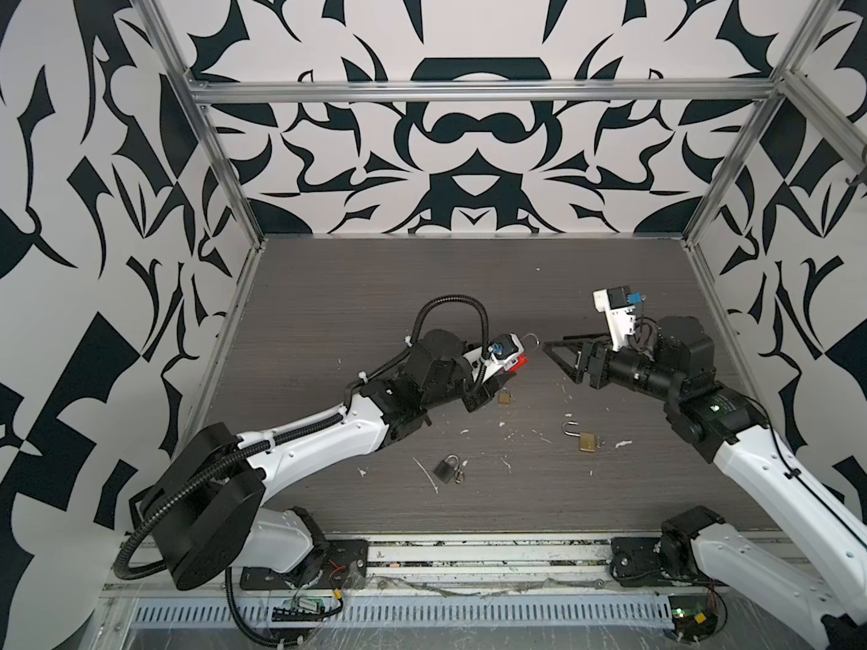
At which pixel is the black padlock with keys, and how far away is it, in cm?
(449, 470), 85.0 cm
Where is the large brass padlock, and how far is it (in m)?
(587, 441), 0.882 m
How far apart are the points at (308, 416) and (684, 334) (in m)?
0.467
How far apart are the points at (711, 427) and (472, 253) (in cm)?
80.5
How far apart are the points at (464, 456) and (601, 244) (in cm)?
70.4
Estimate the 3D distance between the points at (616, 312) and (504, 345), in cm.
16.9
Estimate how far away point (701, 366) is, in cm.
57.3
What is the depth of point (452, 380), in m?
0.689
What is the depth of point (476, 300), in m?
0.596
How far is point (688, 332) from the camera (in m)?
0.577
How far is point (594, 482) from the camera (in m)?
0.850
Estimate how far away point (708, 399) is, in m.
0.567
